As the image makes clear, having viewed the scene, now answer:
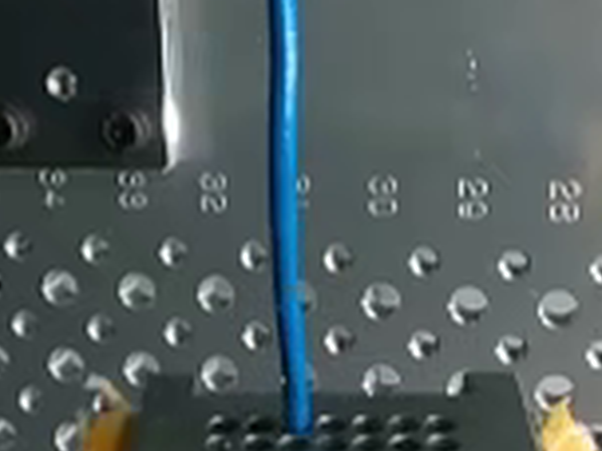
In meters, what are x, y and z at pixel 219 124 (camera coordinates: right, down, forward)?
(-0.018, -0.023, 0.272)

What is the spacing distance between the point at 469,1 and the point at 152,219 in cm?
8.8

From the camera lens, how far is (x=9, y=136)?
0.275 m

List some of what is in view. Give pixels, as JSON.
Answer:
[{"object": "cable", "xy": [279, 77]}]

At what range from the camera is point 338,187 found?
0.885ft

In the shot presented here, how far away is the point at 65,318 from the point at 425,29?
11.2cm

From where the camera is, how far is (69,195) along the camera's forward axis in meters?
0.285

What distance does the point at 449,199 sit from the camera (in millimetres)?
265

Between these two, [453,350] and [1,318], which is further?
[1,318]

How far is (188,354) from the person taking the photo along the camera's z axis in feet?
0.943

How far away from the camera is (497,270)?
10.48 inches

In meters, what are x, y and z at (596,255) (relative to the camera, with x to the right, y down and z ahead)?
(0.065, 0.007, 0.261)

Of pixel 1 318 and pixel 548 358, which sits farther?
pixel 1 318

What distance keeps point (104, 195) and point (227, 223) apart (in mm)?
30

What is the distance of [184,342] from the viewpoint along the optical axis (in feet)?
0.944

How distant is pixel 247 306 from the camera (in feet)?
0.922

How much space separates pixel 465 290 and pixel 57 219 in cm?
9.9
